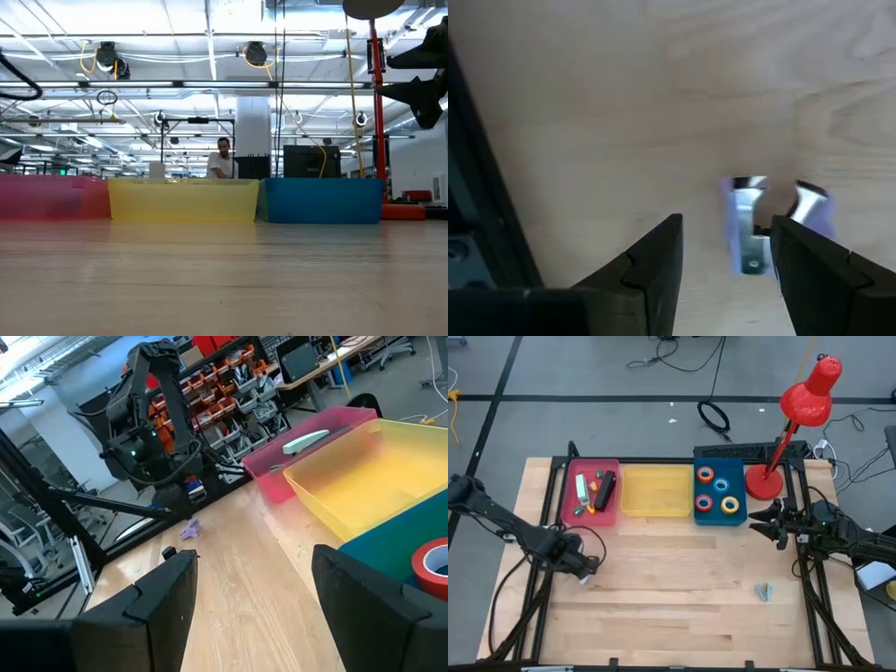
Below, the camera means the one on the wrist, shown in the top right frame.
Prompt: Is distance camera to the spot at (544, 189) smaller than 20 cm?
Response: Yep

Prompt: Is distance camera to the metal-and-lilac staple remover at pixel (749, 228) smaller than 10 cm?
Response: Nope

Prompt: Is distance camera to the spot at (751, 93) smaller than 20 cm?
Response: Yep

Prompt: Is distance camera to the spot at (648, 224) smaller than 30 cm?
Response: Yep

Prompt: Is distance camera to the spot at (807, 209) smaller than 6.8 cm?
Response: Nope

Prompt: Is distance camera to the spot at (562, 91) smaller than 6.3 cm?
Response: Nope

